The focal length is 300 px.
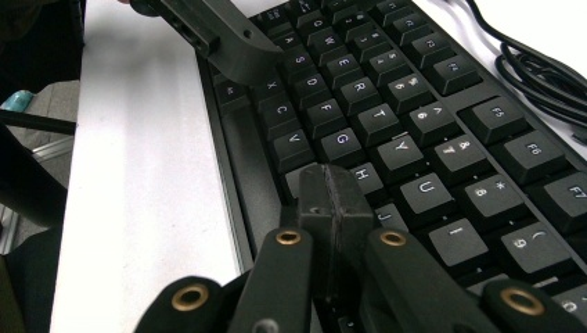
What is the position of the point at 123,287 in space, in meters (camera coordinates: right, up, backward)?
(-0.076, -0.055, -0.135)

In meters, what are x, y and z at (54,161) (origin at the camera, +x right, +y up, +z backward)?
(-0.881, 0.018, -1.103)

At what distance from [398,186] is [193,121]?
124 mm

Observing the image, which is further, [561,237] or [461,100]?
[461,100]

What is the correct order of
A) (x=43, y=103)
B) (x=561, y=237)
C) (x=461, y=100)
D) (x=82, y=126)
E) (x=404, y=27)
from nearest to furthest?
1. (x=561, y=237)
2. (x=461, y=100)
3. (x=404, y=27)
4. (x=82, y=126)
5. (x=43, y=103)

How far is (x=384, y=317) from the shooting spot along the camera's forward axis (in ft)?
0.21

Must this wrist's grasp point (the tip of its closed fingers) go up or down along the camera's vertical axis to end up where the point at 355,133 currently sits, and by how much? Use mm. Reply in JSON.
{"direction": "up", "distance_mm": 21}

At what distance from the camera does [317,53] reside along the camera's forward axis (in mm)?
160

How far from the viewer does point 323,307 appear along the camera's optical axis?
83 mm

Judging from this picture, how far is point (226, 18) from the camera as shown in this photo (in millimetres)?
97

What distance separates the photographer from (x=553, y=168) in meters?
0.10

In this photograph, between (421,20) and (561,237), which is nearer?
(561,237)

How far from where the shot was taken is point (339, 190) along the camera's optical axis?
0.08 meters

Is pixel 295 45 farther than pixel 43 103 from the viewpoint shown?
No

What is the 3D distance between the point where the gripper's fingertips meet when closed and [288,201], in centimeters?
1.7

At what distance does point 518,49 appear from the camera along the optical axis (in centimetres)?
14.5

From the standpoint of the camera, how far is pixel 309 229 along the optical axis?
0.07 meters

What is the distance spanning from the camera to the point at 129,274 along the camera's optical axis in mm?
138

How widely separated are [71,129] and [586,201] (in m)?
1.37

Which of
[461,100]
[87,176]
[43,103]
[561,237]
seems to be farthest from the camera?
[43,103]

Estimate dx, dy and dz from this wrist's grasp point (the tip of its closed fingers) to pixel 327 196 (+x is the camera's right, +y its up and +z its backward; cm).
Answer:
(0.0, -0.1, 3.4)

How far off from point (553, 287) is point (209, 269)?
12.0 cm

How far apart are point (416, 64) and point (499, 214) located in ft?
0.26

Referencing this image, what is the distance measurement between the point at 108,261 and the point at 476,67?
19.4cm

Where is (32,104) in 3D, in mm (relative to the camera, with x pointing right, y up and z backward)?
(-1192, 282, -1366)

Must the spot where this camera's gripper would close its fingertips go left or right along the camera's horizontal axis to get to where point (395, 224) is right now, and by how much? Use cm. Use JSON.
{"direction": "right", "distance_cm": 2.7}
